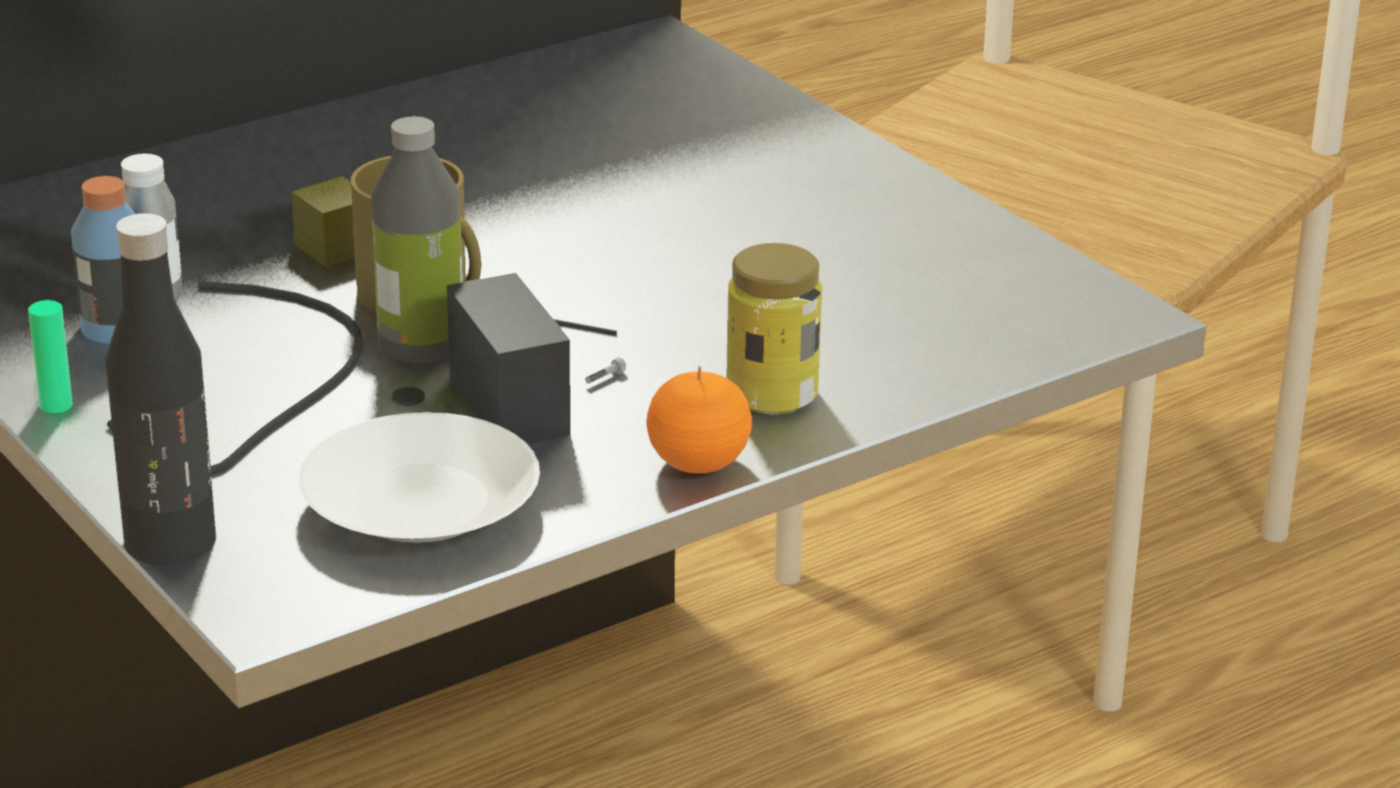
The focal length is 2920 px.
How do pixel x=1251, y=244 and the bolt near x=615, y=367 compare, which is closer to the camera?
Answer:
The bolt near x=615, y=367.
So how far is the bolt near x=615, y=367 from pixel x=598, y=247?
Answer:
0.7 ft.
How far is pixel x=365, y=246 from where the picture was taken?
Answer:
7.1 ft.
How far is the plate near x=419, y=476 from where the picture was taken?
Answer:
6.5 ft.
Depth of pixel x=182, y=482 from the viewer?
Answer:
6.1 ft.
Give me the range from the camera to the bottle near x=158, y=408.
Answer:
6.0 ft.
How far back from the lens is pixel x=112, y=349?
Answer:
6.0 ft.
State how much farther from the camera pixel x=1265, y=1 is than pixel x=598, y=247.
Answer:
7.2 ft.
